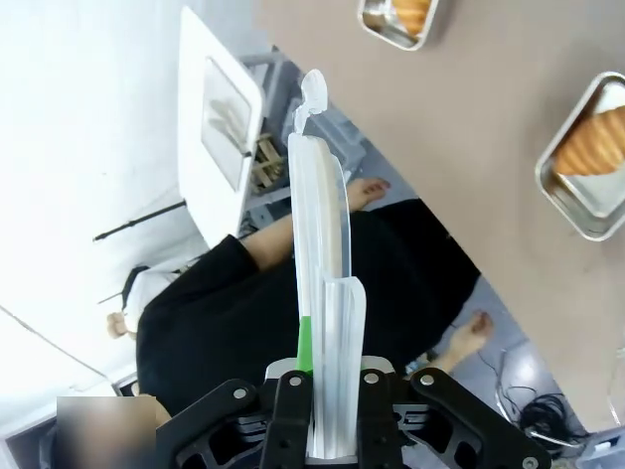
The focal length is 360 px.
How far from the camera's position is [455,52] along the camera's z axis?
44.8 centimetres

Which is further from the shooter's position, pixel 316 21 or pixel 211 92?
pixel 211 92

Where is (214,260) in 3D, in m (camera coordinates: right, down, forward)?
(-0.183, 0.049, 0.653)

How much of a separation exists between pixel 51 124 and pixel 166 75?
637mm

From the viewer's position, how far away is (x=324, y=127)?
2.047 metres

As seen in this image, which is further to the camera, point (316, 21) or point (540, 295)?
point (316, 21)

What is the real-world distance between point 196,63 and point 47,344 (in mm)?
3120

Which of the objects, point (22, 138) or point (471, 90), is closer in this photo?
point (471, 90)

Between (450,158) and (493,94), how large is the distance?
13.2 centimetres

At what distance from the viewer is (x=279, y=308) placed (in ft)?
1.920

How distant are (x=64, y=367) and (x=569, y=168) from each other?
4.377m

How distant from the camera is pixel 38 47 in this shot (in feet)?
3.386

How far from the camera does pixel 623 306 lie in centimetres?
36.8

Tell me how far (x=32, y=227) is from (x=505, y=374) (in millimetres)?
2881

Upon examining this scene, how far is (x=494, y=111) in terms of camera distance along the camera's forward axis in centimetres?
44.4

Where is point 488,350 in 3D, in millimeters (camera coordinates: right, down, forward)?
(959, 630, 1733)

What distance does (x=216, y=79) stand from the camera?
3.265 feet

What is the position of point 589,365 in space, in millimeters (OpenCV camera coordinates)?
(457, 215, 439)

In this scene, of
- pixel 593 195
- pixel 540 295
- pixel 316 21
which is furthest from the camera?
pixel 316 21

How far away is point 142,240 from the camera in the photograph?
8.251 feet

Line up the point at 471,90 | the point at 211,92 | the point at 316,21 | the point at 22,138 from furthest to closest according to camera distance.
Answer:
the point at 22,138, the point at 211,92, the point at 316,21, the point at 471,90

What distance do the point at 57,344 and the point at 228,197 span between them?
2897 mm

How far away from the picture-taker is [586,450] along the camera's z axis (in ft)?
4.142
